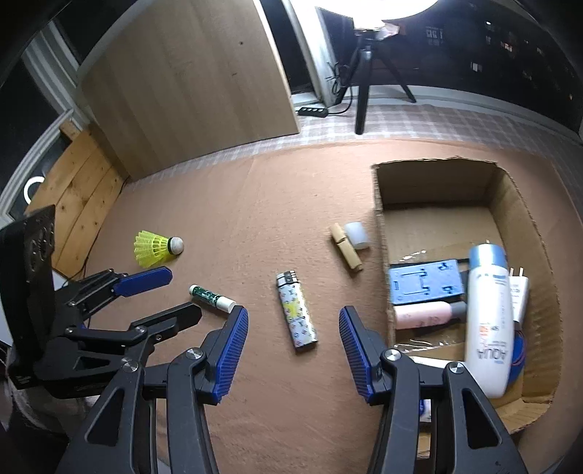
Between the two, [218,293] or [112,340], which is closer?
[112,340]

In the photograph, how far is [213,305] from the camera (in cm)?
24.3

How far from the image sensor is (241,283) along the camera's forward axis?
10.18 inches

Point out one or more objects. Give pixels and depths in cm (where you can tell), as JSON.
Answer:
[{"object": "cardboard box", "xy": [382, 218]}, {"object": "patterned lighter", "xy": [297, 312], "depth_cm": 21.2}, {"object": "small translucent white cap", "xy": [356, 235], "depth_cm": 22.9}, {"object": "blue cap", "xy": [488, 255]}, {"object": "white charger", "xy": [519, 291]}, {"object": "pink tube", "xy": [426, 314], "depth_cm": 16.1}]

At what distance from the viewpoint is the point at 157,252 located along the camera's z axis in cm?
29.9

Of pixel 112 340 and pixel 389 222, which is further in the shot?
pixel 389 222

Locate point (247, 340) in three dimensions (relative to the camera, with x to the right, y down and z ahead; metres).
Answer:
(-0.049, 0.093, 0.224)

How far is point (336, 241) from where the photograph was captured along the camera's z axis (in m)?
0.235

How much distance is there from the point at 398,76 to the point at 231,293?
1.700 ft

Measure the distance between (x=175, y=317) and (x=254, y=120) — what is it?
377 mm

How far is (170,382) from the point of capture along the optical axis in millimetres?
58

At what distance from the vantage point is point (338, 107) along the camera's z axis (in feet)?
1.262

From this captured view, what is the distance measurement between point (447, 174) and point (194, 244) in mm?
347

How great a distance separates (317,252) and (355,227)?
1.95 inches

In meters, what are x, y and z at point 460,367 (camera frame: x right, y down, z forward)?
(0.065, 0.044, 0.061)

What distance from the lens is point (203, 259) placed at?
0.296 metres

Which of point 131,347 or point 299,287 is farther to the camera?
point 299,287

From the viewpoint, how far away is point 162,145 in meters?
0.436
